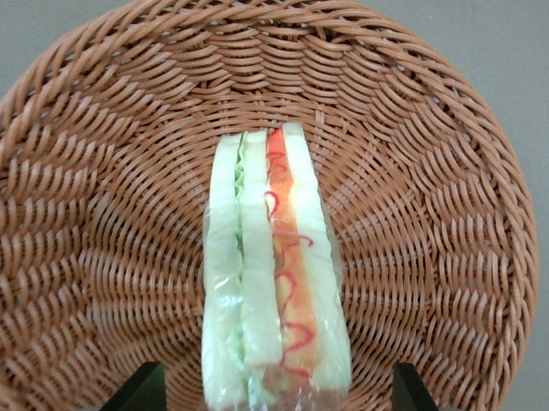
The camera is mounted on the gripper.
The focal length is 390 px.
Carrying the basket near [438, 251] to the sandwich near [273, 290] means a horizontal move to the left in the frame.
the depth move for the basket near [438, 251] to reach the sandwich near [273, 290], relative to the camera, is closer
